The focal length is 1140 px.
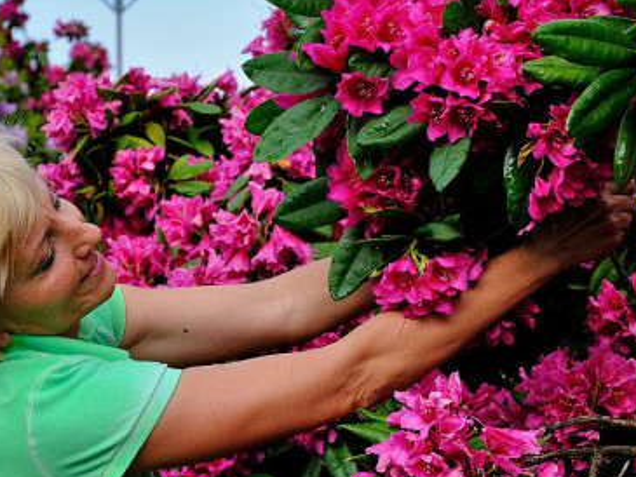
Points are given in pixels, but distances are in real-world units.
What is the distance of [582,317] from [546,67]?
3.71 ft

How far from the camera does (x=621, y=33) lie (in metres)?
1.57

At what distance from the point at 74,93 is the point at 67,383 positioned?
1623mm

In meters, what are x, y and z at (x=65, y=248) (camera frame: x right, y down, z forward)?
(-0.42, 0.02, 1.92)

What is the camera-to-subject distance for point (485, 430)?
168cm

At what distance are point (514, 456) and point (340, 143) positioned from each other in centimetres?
59

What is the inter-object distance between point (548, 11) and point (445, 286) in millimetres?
442

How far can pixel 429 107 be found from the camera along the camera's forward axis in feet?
5.55

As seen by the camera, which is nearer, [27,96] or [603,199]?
[603,199]

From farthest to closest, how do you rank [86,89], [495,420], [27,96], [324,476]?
[27,96], [86,89], [324,476], [495,420]

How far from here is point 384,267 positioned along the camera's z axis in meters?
1.84

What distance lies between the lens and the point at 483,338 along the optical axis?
2.17 meters

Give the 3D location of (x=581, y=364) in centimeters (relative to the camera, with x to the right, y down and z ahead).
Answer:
(50, 24, 215)

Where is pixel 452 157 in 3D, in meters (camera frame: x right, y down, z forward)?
(0.20, -0.12, 1.68)

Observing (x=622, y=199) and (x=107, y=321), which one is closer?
(x=622, y=199)

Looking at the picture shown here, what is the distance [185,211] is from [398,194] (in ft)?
4.04

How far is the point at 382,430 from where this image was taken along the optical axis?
5.83 ft

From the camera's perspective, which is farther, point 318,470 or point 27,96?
point 27,96

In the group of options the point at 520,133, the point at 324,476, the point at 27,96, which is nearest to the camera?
the point at 520,133

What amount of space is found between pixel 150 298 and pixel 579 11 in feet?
3.55

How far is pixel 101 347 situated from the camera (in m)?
1.99

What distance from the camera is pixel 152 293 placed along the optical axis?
2.36 meters

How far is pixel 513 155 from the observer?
169cm
